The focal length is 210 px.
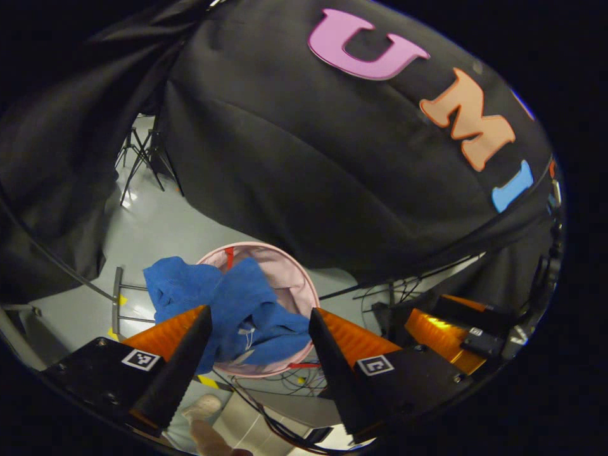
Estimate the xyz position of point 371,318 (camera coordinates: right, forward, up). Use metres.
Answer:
(0.516, 1.267, -0.722)

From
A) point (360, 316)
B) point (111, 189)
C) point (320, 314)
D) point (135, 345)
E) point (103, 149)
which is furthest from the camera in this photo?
point (360, 316)

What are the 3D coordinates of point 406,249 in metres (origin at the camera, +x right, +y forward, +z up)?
(0.424, 0.745, -0.093)

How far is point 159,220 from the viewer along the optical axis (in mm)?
796

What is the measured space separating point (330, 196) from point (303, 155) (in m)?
0.180

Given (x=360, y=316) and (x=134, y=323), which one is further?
(x=360, y=316)

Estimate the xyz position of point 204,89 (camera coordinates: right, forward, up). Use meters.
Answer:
(-0.267, 0.418, 0.483)

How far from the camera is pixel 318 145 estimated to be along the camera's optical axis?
0.533m

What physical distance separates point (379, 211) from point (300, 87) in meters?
0.493

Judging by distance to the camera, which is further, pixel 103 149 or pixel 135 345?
pixel 103 149

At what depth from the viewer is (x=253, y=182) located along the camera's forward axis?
2.287ft

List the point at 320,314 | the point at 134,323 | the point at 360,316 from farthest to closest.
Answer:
the point at 360,316 > the point at 134,323 > the point at 320,314

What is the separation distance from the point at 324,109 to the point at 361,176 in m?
0.249

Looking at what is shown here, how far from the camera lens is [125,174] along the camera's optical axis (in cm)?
69.7

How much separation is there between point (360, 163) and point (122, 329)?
1.206 m

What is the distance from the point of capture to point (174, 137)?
1.900 feet

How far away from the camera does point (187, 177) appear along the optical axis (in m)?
0.742

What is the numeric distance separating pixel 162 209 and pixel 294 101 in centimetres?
82.8

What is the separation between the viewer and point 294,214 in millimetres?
779

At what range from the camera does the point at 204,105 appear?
0.463 metres

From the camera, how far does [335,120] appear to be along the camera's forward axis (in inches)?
18.51

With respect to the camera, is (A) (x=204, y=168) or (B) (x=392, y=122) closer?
(B) (x=392, y=122)

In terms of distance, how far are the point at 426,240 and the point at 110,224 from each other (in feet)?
4.468
